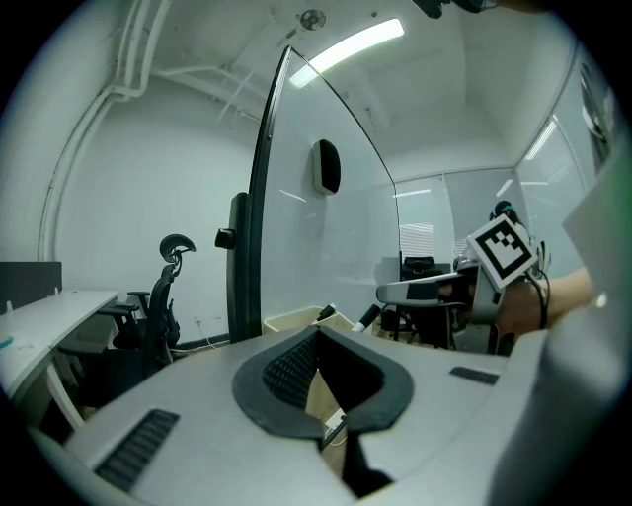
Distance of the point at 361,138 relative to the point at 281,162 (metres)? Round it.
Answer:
0.57 m
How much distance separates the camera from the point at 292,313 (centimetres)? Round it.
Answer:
23 cm
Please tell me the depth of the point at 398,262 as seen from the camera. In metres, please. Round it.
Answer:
1.06 m
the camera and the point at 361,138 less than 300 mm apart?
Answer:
No
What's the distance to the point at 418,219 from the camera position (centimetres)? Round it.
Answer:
205 cm
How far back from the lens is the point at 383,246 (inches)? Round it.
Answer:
27 in
